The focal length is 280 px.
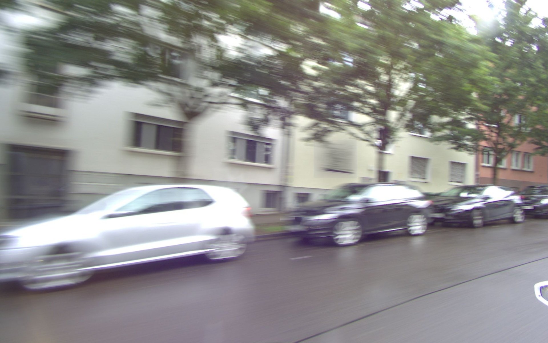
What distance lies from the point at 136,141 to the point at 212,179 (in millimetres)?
3316

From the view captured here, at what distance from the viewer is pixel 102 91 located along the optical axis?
983 cm

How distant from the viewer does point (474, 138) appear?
17.0 metres

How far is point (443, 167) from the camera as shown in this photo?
1902cm

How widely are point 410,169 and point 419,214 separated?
1088cm

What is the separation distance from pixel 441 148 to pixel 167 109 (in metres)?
17.4

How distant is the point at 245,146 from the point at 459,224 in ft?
30.0

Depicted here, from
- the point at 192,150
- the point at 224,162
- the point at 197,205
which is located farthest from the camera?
the point at 224,162

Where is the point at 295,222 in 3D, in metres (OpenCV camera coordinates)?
(0.46, 1.13, 6.78)

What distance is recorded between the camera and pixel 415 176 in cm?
1828

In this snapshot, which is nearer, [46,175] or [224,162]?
[46,175]

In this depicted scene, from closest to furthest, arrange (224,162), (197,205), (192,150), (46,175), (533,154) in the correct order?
(197,205) < (46,175) < (192,150) < (224,162) < (533,154)

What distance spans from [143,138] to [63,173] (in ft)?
8.98

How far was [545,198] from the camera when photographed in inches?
470

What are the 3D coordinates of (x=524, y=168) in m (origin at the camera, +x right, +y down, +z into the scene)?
(19.60, -0.40, 22.19)

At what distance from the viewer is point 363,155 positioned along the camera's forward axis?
16.3 m

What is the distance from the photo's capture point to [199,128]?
11.8 metres

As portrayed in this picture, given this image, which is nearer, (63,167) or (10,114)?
(10,114)

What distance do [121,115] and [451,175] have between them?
20.3 metres

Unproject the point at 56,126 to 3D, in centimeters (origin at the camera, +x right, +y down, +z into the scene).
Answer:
(-710, -146, 908)

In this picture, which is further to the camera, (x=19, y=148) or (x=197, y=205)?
(x=19, y=148)

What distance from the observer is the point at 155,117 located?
1087 cm

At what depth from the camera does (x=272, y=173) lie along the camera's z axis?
13954mm
